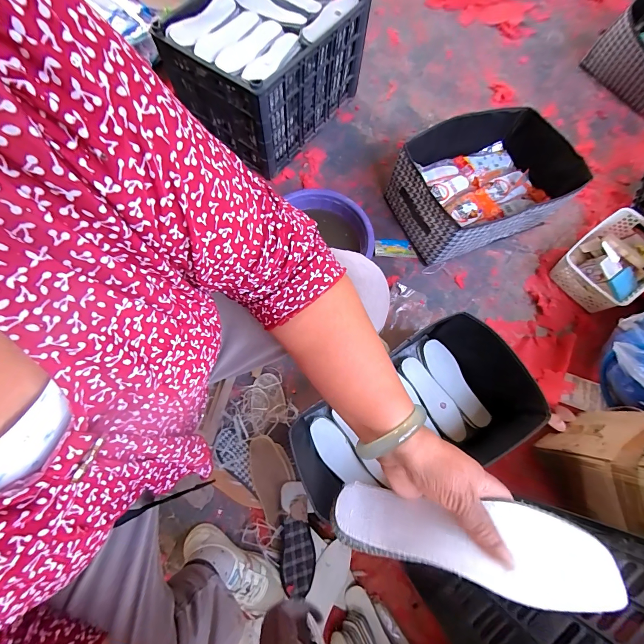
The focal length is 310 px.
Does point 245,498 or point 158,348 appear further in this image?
point 245,498

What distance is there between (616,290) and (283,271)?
980 mm

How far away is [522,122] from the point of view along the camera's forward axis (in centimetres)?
87.6

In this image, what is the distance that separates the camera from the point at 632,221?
3.011ft

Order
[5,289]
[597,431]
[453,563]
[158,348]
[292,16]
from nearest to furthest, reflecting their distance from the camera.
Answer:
[5,289]
[158,348]
[453,563]
[597,431]
[292,16]

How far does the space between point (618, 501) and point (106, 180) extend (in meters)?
0.870

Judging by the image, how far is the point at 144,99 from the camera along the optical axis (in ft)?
0.528

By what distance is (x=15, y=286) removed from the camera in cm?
14.7

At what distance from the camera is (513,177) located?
95.9cm

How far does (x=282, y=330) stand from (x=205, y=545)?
1.909ft

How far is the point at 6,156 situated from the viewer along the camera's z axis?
5.17 inches

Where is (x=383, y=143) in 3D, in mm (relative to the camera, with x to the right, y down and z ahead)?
(209, -607, 1069)

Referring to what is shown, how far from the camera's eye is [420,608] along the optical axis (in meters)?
0.672

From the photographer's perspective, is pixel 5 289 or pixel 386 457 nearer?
pixel 5 289

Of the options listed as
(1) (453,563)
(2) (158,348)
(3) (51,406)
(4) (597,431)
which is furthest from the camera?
(4) (597,431)

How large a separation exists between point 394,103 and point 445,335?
0.915 m

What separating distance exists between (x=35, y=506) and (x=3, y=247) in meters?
0.141

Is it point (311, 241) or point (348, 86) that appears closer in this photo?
point (311, 241)

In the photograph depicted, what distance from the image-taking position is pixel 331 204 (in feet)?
2.875

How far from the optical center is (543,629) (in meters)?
0.387

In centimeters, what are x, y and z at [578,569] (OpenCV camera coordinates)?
(20.7, 20.0, 25.4)

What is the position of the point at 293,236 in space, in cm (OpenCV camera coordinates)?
(-2.5, -7.6, 27.9)
